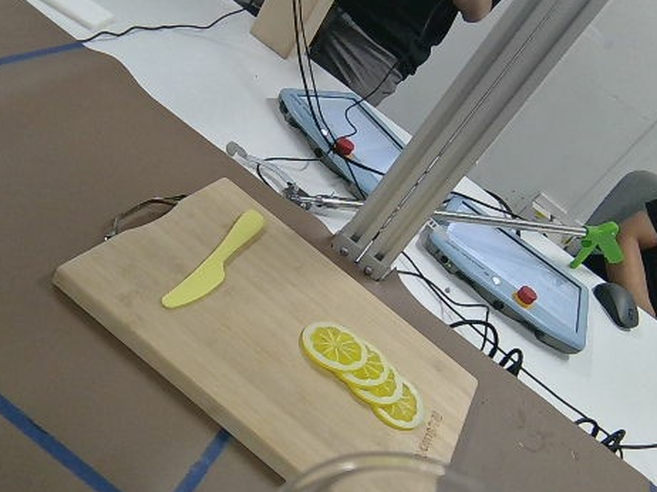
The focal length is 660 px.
**What's the depth to the surface at 653,101? (in inches) Format: JSON**
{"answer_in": 89.7}

**Which one is deeper in the image, the surface at 231,150 or the surface at 465,81? Format: JSON**
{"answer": "surface at 231,150"}

**How far away from the viewer does the surface at 462,316 sit? (in inches) Format: JSON**
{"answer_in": 37.6}

**Could you estimate how far the surface at 441,327 is from the camera? (in inches) Format: JSON**
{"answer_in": 27.7}

**Which sits in front relative to the camera, the surface at 629,130 or the surface at 201,356? Format: JSON**
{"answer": "surface at 201,356"}

**how far is the surface at 629,130 from the surface at 231,150 in real life
(in inches) Format: JSON**
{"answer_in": 73.4}

